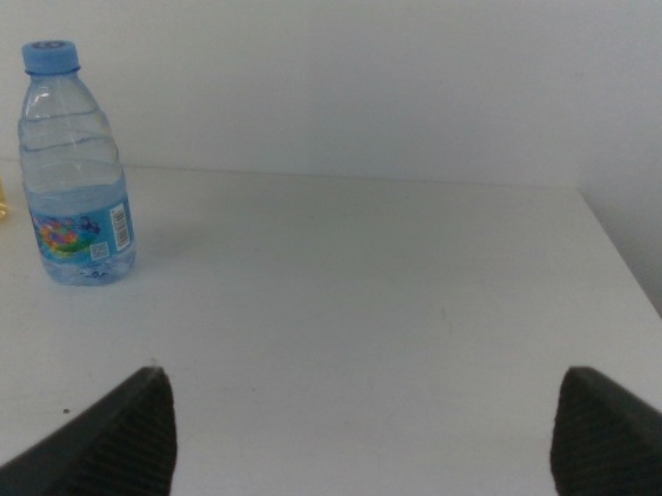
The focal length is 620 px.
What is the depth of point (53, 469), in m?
0.080
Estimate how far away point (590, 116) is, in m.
0.591
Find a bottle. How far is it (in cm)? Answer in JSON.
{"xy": [73, 171], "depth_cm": 40.5}
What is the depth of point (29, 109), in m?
0.396
